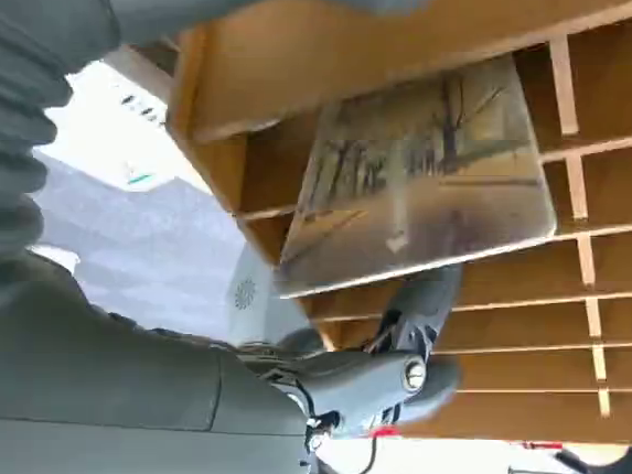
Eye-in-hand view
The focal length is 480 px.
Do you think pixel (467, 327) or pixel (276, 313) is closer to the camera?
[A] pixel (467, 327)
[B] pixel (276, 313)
A

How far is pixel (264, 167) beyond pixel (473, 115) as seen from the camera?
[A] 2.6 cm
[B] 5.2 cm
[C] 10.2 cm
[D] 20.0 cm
B

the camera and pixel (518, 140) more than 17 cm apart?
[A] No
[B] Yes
A

